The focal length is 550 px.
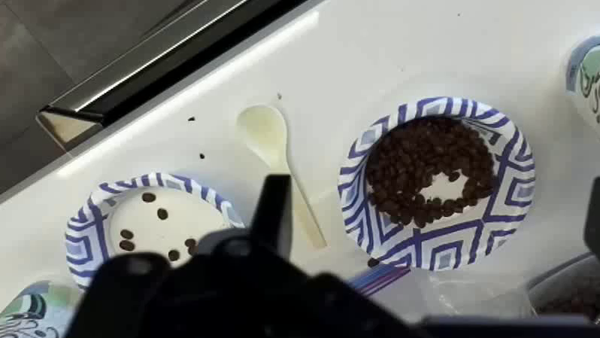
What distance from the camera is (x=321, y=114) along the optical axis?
0.427 meters

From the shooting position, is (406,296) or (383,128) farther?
(406,296)

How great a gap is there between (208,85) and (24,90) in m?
1.092

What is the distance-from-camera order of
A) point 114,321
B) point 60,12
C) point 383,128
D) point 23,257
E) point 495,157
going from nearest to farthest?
1. point 114,321
2. point 383,128
3. point 495,157
4. point 23,257
5. point 60,12

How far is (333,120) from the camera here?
0.429 metres

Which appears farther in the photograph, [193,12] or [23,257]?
[23,257]

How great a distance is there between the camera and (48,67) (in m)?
1.312

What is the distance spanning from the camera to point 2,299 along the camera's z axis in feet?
1.710

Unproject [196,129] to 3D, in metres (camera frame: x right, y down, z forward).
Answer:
(-0.081, -0.031, 0.437)

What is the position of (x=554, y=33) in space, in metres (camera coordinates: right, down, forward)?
(0.187, -0.100, 0.391)

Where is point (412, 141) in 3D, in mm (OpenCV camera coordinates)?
(87, -21, 422)

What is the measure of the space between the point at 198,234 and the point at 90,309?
0.378 metres

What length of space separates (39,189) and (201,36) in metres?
0.184

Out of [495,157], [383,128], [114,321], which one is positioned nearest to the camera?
[114,321]

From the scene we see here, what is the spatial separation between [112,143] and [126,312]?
1.215 feet

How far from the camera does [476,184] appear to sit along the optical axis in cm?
44.5

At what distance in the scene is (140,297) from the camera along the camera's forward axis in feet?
0.335

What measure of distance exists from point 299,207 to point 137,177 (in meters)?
0.130

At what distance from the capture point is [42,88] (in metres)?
1.335

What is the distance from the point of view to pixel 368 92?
417 mm

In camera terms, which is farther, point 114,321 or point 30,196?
point 30,196

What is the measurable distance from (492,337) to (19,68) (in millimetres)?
1423

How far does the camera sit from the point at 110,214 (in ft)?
1.525
